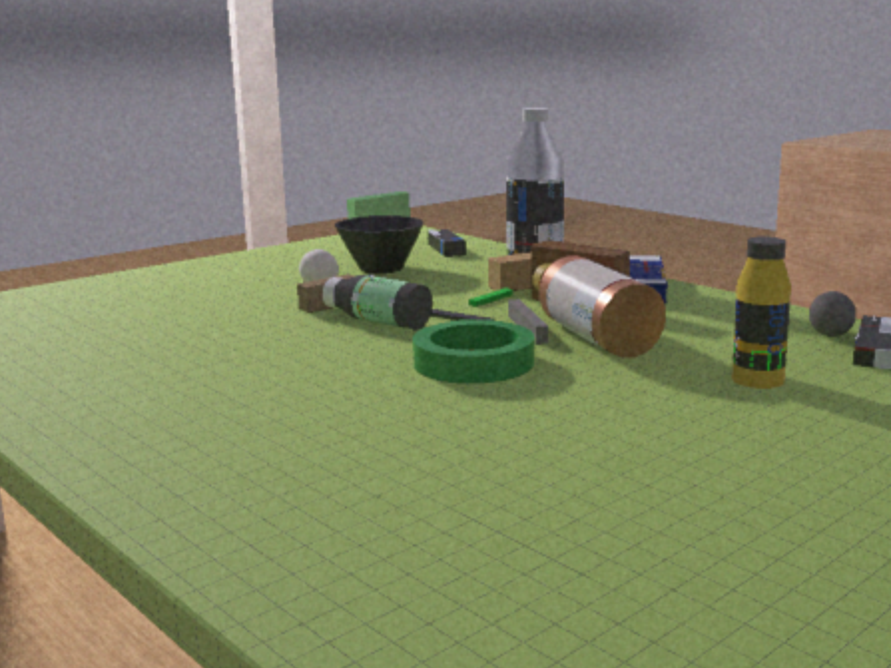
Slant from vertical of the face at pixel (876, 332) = 90 deg
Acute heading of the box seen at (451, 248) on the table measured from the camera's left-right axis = 73 deg
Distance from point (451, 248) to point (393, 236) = 130 millimeters
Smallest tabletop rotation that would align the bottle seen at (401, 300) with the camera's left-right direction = 36 deg
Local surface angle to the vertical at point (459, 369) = 0 deg
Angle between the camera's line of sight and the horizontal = 17 deg
